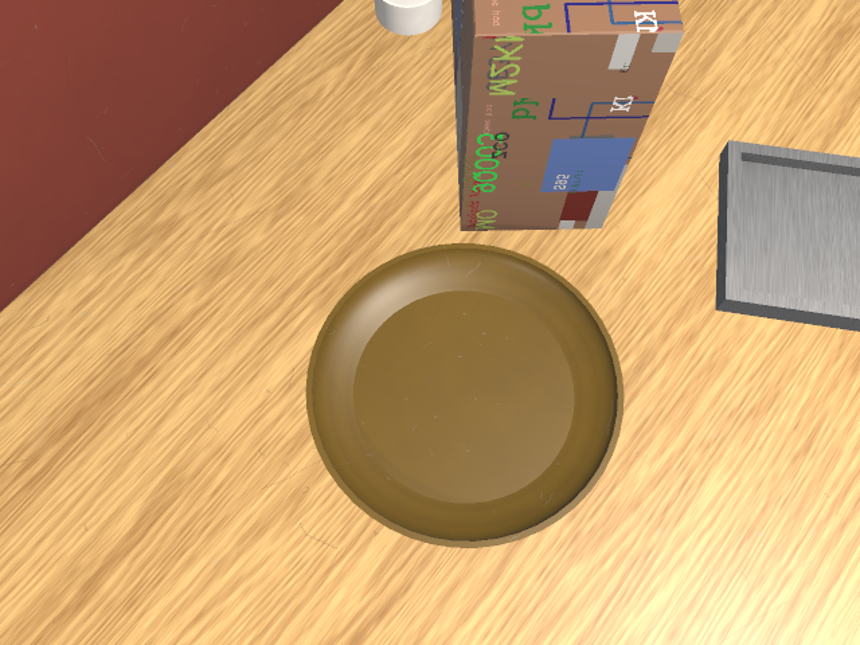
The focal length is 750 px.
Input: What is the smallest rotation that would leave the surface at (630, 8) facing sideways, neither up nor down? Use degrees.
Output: 90
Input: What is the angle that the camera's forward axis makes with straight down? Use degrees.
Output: 22
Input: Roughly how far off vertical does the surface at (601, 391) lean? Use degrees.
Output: 59
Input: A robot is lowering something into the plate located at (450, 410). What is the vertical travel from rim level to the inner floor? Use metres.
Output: 0.015
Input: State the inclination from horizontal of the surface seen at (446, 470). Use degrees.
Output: 0
